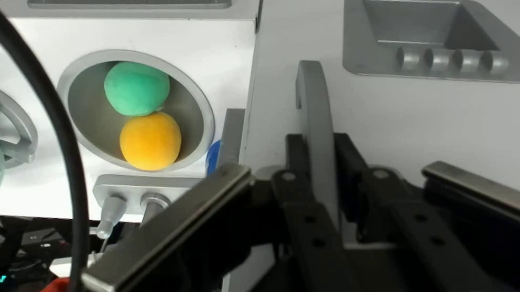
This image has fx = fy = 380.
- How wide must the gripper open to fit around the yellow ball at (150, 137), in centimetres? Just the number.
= 6
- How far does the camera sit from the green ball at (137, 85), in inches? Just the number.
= 15
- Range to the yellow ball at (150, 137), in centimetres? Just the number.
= 41
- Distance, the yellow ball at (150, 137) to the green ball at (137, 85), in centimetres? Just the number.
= 6
